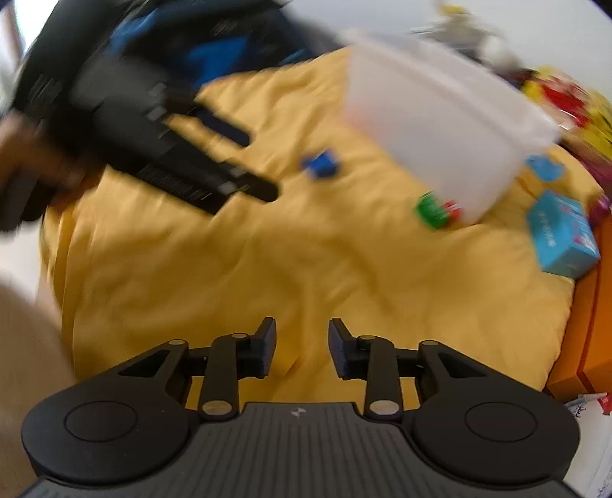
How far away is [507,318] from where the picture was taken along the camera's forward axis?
22.9cm

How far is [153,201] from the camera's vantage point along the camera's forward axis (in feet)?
0.898

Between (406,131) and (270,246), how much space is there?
20.4cm

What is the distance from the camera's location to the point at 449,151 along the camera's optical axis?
0.257 metres

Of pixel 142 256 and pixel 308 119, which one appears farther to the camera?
pixel 308 119

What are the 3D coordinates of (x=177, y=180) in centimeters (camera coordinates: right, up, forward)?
(-6.6, 4.1, 13.6)

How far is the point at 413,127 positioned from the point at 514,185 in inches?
8.60

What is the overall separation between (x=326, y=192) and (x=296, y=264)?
0.321 feet

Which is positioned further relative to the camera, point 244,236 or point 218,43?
point 218,43

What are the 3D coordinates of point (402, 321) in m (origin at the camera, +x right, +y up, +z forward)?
(0.084, -0.054, 0.226)

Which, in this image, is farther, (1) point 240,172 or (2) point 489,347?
(2) point 489,347

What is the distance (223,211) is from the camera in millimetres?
274

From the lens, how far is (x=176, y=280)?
0.231m

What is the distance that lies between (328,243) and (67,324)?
25.9 centimetres

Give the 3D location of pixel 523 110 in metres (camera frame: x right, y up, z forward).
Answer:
(0.295, 0.197, 0.259)

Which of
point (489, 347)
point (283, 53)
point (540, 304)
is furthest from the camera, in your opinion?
point (283, 53)

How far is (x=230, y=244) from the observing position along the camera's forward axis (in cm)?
25.6

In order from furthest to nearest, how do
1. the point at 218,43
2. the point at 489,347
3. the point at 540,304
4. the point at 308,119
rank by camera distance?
the point at 218,43
the point at 308,119
the point at 540,304
the point at 489,347

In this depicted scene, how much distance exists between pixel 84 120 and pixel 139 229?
167mm

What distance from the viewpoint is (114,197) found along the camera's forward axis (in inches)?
10.82

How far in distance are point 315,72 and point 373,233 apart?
0.339 metres

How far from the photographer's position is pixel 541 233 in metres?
0.280

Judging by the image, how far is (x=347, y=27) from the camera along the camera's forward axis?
0.755m
